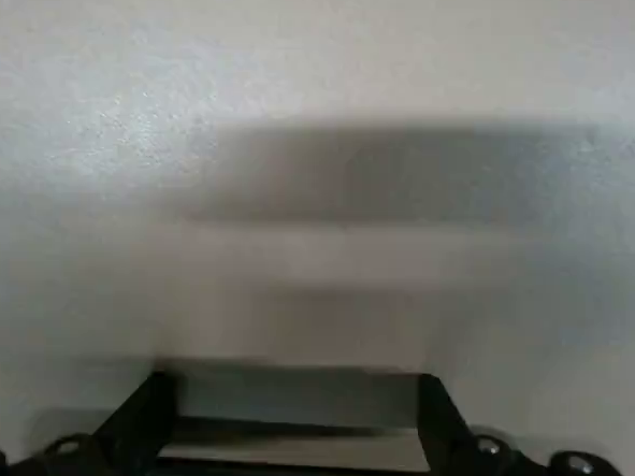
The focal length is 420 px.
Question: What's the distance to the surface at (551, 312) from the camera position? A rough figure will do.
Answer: 5 in

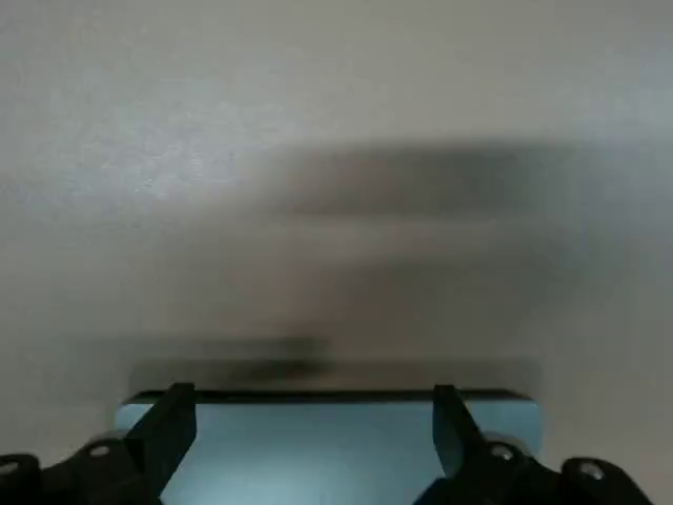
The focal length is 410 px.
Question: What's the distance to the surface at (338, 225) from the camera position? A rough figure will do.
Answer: 8 in

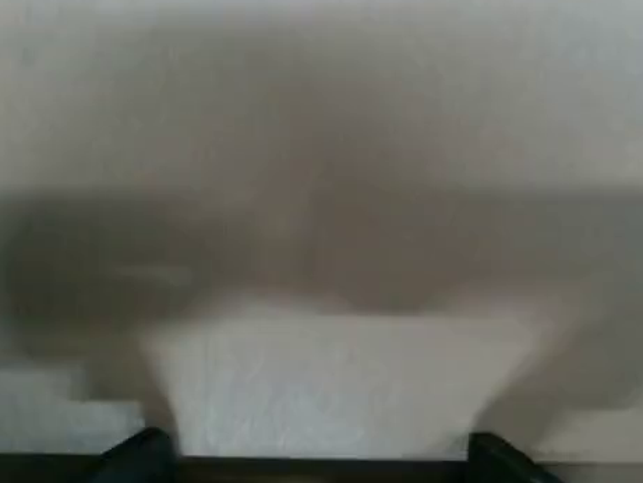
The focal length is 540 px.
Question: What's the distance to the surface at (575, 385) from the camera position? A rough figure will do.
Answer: 5 in

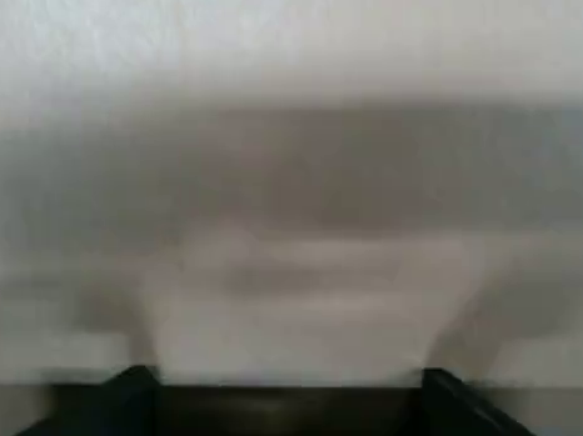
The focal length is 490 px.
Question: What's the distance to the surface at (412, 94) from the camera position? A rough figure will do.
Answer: 4 in

